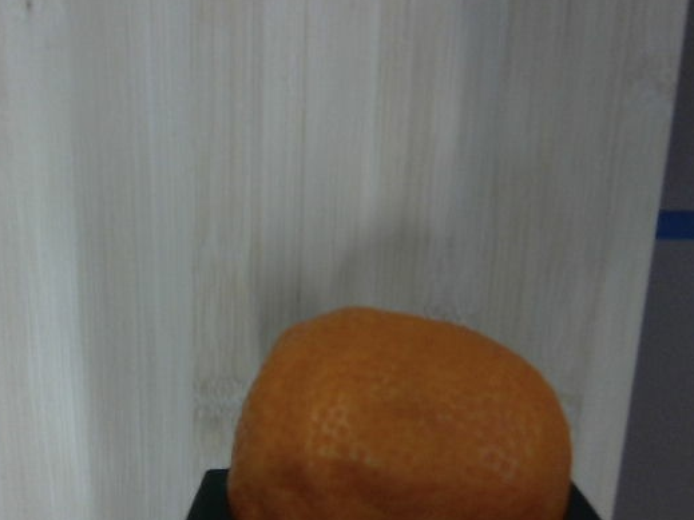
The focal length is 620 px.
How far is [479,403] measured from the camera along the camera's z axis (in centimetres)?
12.2

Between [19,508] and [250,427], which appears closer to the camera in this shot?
[250,427]

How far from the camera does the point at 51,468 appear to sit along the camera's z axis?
0.699 feet

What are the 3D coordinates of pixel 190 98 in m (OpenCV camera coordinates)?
(-0.048, -0.049, 0.189)

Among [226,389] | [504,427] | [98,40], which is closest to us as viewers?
[504,427]

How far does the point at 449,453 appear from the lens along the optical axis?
4.62 inches

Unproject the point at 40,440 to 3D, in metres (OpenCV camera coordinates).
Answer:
(-0.106, 0.063, 0.211)

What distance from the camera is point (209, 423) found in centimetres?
21.0

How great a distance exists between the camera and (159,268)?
0.653ft

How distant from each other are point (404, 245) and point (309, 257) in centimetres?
3.1

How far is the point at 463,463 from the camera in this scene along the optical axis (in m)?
0.117

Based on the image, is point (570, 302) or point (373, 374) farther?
point (570, 302)

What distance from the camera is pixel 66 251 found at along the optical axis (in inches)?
7.79

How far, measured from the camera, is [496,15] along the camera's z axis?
18.6cm

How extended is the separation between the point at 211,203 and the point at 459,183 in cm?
7.8

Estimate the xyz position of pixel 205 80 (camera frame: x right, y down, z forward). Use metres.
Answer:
(-0.043, -0.054, 0.188)

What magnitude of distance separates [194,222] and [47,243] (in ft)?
0.159

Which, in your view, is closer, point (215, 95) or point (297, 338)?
point (297, 338)

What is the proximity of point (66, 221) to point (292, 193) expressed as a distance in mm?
73

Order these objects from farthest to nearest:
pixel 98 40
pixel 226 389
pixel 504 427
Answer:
pixel 226 389, pixel 98 40, pixel 504 427

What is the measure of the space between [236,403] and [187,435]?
0.82 inches

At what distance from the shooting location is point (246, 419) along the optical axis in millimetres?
132

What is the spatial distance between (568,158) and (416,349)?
9.9cm
